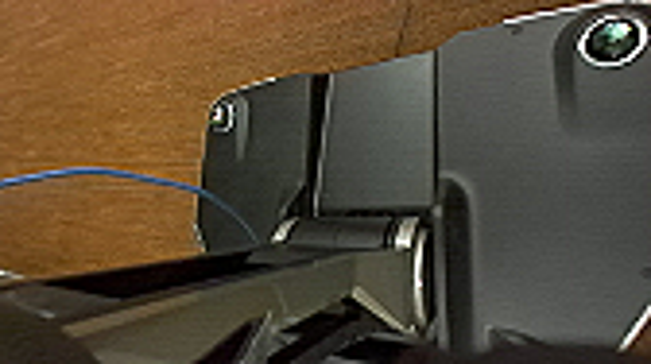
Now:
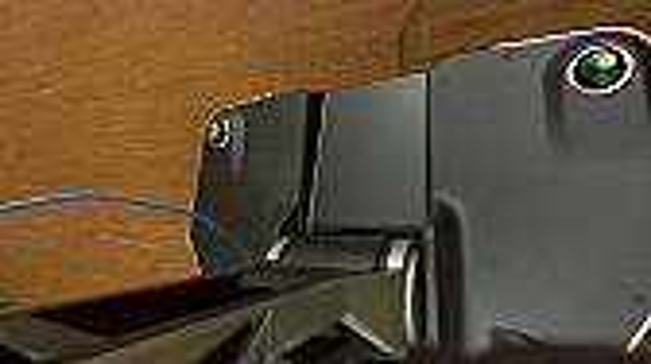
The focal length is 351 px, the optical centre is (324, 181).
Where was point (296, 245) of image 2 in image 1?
[304, 226]
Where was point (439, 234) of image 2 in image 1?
[448, 211]
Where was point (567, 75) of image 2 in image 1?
[579, 48]
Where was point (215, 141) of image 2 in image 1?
[219, 126]
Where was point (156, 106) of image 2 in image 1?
[159, 92]
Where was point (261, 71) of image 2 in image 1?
[262, 56]
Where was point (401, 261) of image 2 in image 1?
[409, 240]
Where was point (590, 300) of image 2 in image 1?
[599, 276]
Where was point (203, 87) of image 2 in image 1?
[205, 72]
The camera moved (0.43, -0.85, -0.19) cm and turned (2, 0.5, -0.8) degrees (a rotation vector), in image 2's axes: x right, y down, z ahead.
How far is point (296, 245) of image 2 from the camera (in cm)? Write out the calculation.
In image 1: (304, 226)
Lens distortion: small
With the camera's turn undone = (304, 226) rotated by (-2, -0.5, 0.8) degrees = (300, 238)
Parallax in y = 238 - 245 = -7 px, too small to triangulate
Estimated depth ≈ 39.9 cm
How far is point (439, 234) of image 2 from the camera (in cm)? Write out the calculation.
In image 1: (448, 211)
Lens distortion: small
With the camera's turn undone = (448, 211) rotated by (-2, -0.5, 0.8) degrees = (444, 225)
Parallax in y = 225 - 234 = -9 px, too small to triangulate
Estimated depth ≈ 40.9 cm
